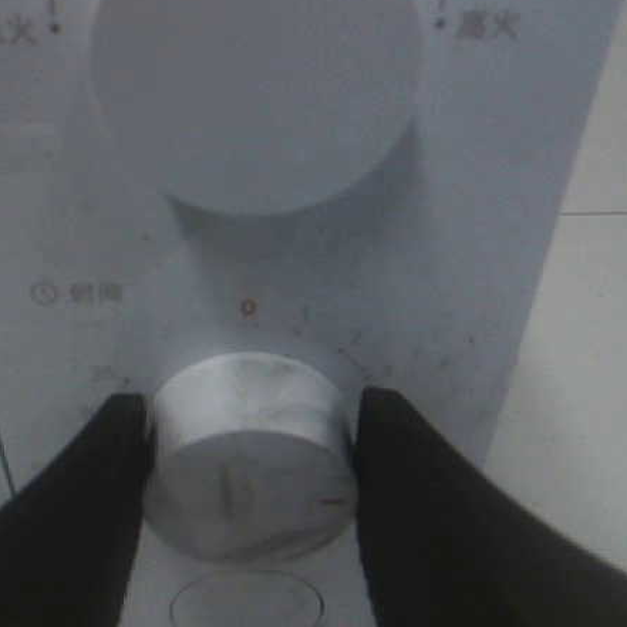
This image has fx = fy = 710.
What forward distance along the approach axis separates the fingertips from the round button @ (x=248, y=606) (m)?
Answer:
The approach depth from the fingertips to the round button @ (x=248, y=606) is about 0.019 metres.
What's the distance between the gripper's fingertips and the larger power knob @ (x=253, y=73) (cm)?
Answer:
The Euclidean distance from the gripper fingertips to the larger power knob @ (x=253, y=73) is 6.4 centimetres.
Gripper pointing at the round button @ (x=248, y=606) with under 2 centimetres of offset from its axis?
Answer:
No
